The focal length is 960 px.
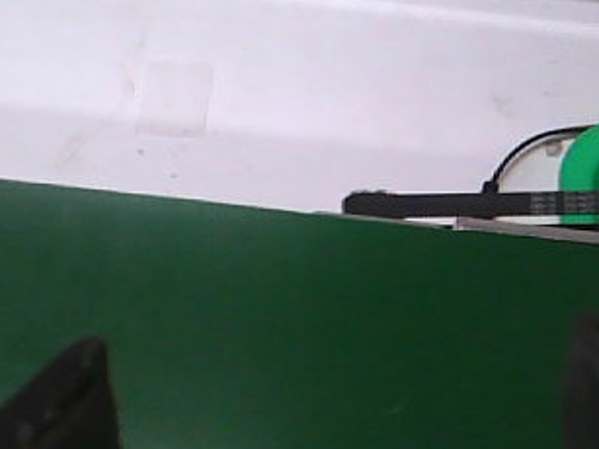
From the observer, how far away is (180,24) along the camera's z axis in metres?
0.449

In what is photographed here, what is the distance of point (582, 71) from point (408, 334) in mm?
197

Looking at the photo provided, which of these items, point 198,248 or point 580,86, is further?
point 580,86

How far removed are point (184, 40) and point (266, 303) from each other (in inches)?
6.98

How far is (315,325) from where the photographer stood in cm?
31.1

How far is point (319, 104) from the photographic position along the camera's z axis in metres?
0.430

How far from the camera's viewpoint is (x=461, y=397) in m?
0.302

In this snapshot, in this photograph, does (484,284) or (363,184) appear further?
(363,184)

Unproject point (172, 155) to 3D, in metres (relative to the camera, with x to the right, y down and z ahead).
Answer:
(-0.054, -0.030, 0.410)

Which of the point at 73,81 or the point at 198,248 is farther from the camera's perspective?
the point at 73,81

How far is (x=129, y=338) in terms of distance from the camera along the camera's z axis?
307 mm

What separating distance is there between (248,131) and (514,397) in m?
0.174

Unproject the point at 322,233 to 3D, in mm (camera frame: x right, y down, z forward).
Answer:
(8, 3, 324)

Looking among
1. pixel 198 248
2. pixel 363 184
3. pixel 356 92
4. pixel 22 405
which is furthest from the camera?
pixel 356 92

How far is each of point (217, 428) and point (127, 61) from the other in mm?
203

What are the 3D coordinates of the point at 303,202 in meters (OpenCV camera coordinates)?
(0.002, -0.009, 0.402)

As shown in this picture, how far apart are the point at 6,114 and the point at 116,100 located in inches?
1.82

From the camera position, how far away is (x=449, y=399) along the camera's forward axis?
0.990ft

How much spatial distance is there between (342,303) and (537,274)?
0.217ft

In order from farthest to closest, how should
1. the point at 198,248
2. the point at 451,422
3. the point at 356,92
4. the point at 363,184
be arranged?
1. the point at 356,92
2. the point at 363,184
3. the point at 198,248
4. the point at 451,422

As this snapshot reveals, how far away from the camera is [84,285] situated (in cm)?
31.4

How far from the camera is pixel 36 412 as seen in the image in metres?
0.094

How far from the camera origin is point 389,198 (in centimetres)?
35.3
